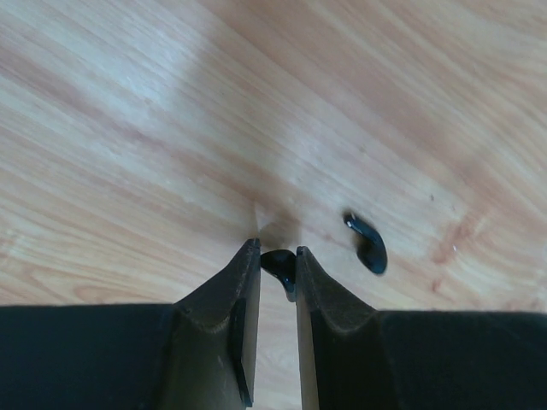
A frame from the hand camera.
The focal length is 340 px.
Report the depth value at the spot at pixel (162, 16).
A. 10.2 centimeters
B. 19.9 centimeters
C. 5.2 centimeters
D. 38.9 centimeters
A. 10.2 centimeters
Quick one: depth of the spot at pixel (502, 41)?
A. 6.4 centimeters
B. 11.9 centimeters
B. 11.9 centimeters
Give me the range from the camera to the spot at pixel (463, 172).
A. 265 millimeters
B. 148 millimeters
B. 148 millimeters
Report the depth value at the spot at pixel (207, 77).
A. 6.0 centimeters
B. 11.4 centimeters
B. 11.4 centimeters
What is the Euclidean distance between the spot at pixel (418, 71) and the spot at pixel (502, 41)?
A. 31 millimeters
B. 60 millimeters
A. 31 millimeters
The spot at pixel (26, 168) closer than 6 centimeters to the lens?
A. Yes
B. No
B. No
